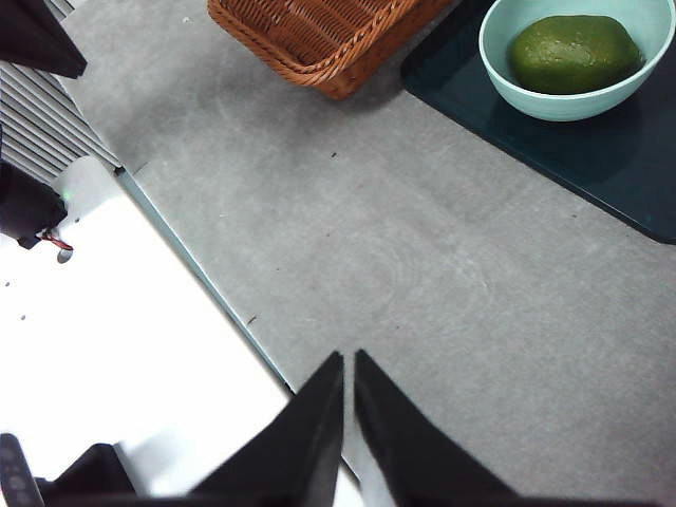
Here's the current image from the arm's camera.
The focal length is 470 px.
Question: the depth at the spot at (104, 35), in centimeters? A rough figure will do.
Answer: It's 61 centimeters away.

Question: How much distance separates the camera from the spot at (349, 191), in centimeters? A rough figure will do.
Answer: Around 40 centimeters.

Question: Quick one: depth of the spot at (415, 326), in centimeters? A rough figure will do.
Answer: The depth is 33 centimeters.

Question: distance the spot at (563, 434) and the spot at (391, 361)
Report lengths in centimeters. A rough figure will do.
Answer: Straight line: 11 centimeters.

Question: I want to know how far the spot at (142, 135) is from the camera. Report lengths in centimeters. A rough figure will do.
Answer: About 51 centimeters from the camera.

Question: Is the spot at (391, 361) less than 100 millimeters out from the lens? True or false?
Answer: false

